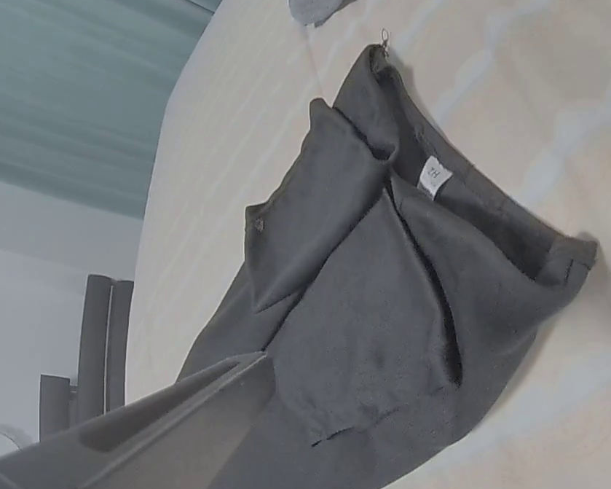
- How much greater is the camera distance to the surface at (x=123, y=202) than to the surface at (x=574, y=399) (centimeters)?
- 261.2 cm
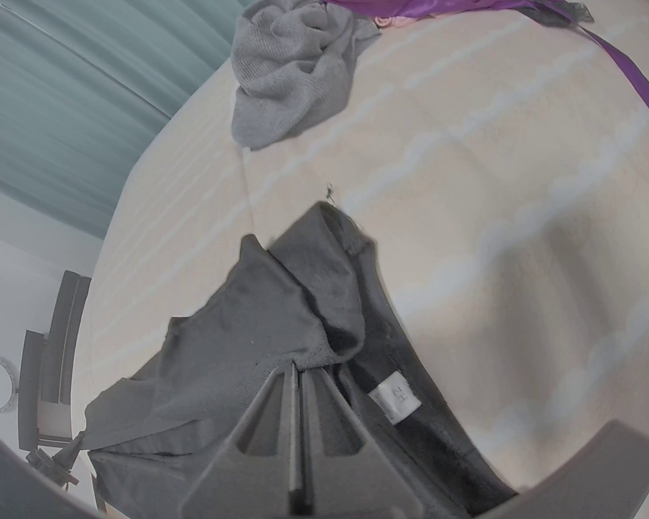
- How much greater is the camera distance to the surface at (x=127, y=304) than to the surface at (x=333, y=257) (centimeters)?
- 18.7 cm
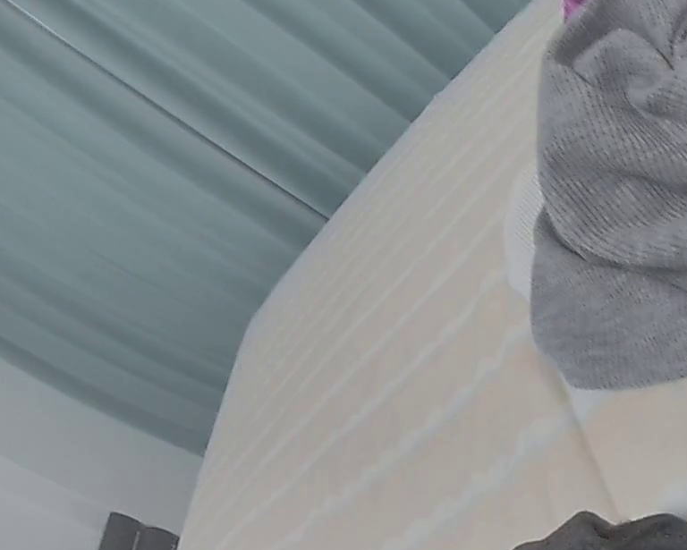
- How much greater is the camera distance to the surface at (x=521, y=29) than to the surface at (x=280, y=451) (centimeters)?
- 20.2 cm
